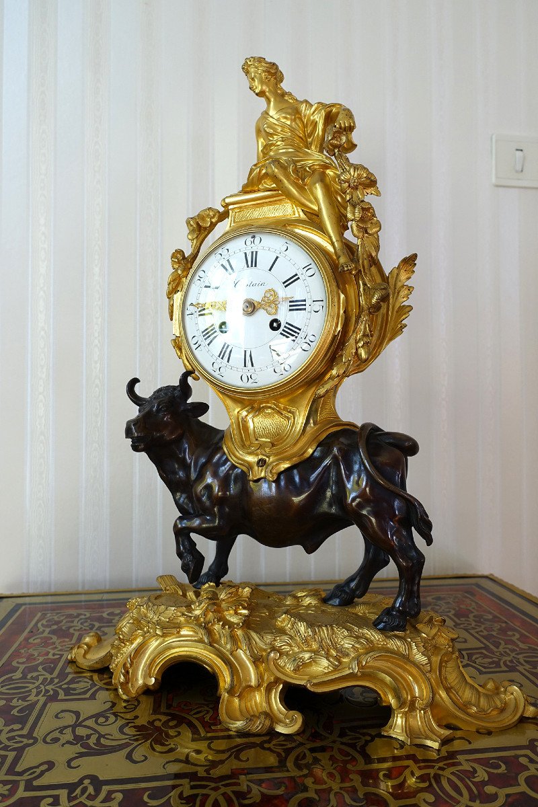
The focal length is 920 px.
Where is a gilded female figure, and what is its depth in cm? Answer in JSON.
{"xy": [299, 152], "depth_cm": 83.4}
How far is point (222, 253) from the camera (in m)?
0.823
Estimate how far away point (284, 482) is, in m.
0.783
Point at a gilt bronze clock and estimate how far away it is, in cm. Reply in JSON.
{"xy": [287, 283], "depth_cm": 79.8}
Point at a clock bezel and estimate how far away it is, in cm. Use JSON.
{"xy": [327, 327], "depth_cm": 78.4}
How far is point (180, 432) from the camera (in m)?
0.825
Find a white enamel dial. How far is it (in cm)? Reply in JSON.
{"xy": [254, 309], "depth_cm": 80.3}
